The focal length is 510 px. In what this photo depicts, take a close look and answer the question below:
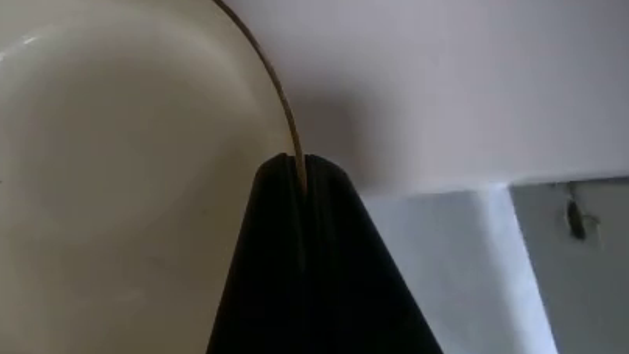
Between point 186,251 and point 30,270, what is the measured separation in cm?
5.7

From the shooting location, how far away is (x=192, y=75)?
0.163 meters

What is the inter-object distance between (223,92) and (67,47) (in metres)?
0.057

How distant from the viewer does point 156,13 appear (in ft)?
0.517

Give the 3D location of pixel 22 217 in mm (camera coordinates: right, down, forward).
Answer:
(-104, 14, 171)

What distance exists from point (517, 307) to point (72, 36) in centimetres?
51.8

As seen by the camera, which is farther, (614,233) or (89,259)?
(614,233)

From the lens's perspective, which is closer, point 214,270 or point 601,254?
point 214,270

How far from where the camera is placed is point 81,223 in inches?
6.82

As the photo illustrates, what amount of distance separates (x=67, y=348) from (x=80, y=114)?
0.081 metres

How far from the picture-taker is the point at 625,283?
33.2 centimetres

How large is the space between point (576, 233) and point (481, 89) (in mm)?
234

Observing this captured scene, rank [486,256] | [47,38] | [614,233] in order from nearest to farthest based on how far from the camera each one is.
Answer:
1. [47,38]
2. [614,233]
3. [486,256]

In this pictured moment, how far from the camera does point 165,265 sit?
17.2 centimetres

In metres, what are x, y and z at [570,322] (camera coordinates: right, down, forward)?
(0.207, 0.119, 0.435)

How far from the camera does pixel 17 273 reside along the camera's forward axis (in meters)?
0.169

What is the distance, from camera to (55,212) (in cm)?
17.3

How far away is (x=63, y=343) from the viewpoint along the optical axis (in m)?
0.165

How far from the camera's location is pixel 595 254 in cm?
36.2

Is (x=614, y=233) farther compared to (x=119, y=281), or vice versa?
(x=614, y=233)

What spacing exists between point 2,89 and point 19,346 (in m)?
0.089

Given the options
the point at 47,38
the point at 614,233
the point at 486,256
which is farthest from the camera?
the point at 486,256

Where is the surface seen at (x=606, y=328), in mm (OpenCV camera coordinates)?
(201, 105, 372)
